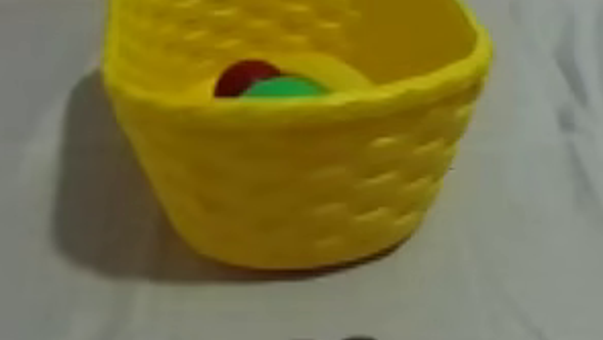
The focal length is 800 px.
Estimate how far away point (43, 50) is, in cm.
62.3
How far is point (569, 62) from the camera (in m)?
0.563
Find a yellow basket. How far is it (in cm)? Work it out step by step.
Position in the image: (295, 179)
Edge pixels: (106, 78), (470, 111)
Size in pixels = sqrt((470 - 106)**2 + (111 - 78)**2) = 365 px
Real size ~ 17.1 cm
Depth = focal length * real size / size in pixels = 800 * 17.1 / 365 = 37.5 cm
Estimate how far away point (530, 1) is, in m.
0.656
